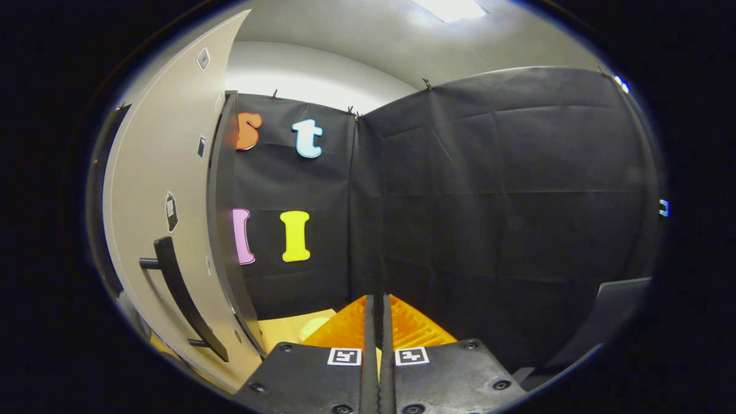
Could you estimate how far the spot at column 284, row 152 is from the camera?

90.6 centimeters

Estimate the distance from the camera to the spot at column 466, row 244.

66.4 centimeters

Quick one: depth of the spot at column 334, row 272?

105.3 centimeters

